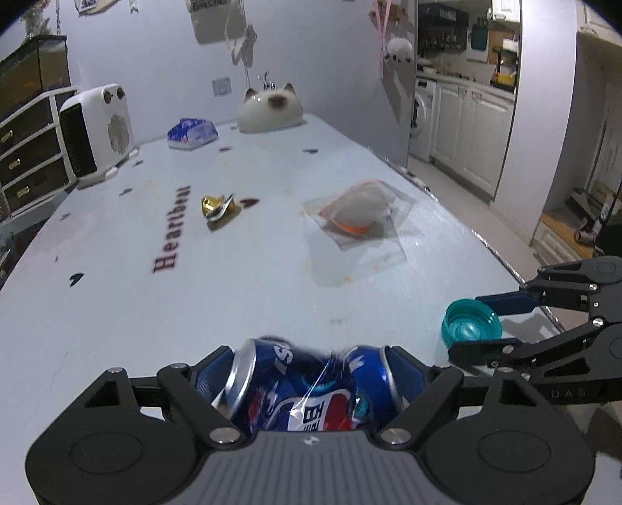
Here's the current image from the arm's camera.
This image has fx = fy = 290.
The estimated depth of the spot at pixel column 184, row 310 from the camera is 0.238 metres.
Looking at the spot at pixel column 159, row 341 and the spot at pixel column 515, row 243, the one further back is the spot at pixel column 515, row 243.
Depth comparison of the spot at pixel column 126, row 363 and the spot at pixel column 403, row 365: the farther is the spot at pixel column 126, row 363.
